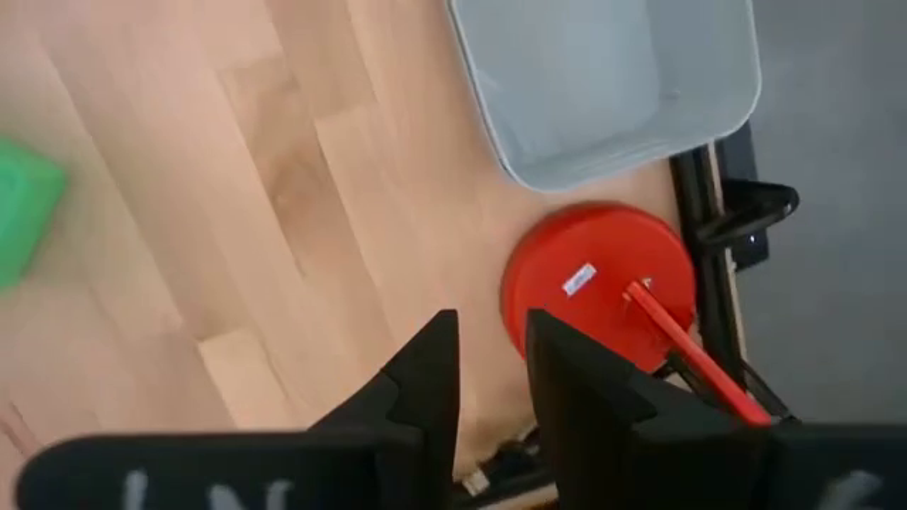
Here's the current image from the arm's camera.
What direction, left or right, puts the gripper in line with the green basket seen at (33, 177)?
left
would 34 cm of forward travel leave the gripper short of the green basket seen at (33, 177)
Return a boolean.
False
